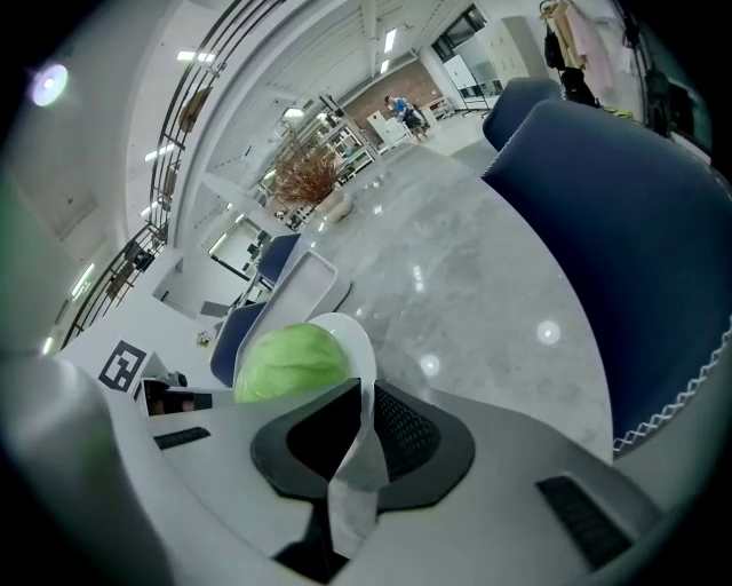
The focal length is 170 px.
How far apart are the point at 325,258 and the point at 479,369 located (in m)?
0.384

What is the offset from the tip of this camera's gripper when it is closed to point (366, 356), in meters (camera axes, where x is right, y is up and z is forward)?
(0.006, 0.011, 0.015)

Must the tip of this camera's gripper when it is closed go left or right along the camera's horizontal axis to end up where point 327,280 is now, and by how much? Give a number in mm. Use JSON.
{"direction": "left", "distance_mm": 65}

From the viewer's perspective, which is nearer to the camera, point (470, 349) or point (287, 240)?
point (470, 349)

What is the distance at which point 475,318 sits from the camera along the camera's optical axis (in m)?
0.131

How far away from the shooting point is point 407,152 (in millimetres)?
487

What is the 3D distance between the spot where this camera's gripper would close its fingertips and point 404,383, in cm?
5.9

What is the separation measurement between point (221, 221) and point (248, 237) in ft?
6.348

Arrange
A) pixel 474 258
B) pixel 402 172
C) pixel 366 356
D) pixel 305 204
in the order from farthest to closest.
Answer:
pixel 305 204 > pixel 402 172 > pixel 474 258 > pixel 366 356

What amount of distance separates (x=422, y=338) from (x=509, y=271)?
0.100 meters

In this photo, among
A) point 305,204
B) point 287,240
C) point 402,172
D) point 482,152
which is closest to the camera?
point 402,172

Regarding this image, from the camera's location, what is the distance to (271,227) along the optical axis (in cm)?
263.8

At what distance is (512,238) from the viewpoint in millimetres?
136

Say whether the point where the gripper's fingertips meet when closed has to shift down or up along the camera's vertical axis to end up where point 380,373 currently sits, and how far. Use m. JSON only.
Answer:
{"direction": "down", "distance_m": 0.022}

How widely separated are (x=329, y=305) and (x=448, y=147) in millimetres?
4089

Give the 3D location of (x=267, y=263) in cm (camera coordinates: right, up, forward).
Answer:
(-47.8, 16.3, 74.7)

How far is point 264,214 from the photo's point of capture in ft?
8.137

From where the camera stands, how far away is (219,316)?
124.5 cm

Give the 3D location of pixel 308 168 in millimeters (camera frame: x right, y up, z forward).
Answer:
(-149, 324, 361)

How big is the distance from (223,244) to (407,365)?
8.435 meters

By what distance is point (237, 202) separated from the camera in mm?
2224

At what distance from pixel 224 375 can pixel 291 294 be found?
0.388 m

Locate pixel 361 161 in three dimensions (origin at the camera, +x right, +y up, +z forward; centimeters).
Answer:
(-20.1, 499.7, 537.1)

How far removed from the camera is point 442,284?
0.169 meters

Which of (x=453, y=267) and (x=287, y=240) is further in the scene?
(x=287, y=240)

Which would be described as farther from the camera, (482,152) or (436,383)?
(482,152)

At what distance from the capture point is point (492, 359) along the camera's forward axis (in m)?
0.108
